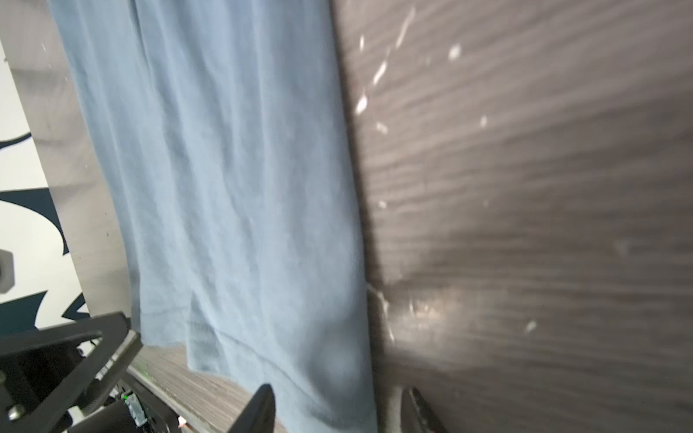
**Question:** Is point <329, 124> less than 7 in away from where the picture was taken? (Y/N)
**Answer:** Y

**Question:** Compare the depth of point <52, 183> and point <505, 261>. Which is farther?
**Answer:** Point <52, 183> is the farther one.

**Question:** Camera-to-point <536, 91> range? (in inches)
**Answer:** 2.3 in from the camera.

